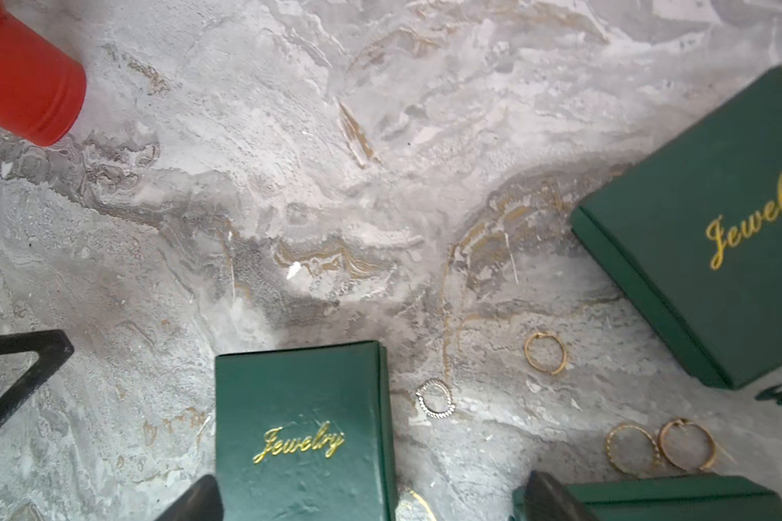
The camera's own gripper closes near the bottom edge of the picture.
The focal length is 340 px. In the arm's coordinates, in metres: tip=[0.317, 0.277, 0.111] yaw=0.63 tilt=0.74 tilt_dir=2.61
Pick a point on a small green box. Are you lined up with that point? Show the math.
Small green box: pixel (304, 408)
Going straight down, the gripper lands at: (443, 435)
Error right in the picture ≈ -0.060 m
Error up in the picture ≈ 0.015 m
Picture right, in the arm's axes = (cos(yaw), sin(yaw)) = (cos(0.63), sin(0.63)) = (0.808, 0.589)
Picture up, in the arm's axes = (-sin(yaw), cos(yaw)) = (-0.589, 0.808)
Move = error right × picture right + error up × picture up = -0.060 × (0.808, 0.589) + 0.015 × (-0.589, 0.808) = (-0.057, -0.023) m
Goal = tip + move = (0.317, 0.277) + (-0.057, -0.023) = (0.260, 0.254) m
Length of the move = √((-0.057)² + (-0.023)²) = 0.061 m
Lined up (within 0.02 m)? 0.061 ≥ 0.02, so no
